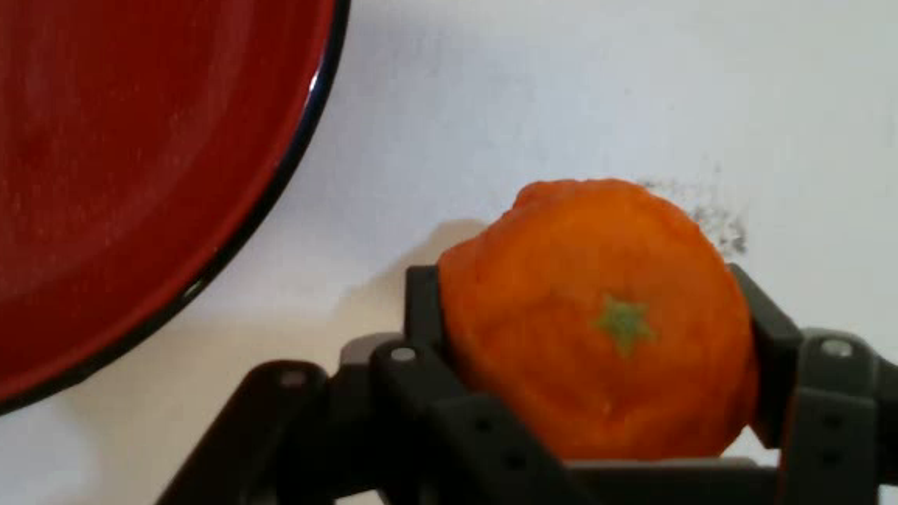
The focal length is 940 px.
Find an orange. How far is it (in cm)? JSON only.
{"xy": [598, 314], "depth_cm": 14.6}
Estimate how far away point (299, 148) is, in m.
0.235
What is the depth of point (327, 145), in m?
0.267
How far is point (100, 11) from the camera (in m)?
0.267
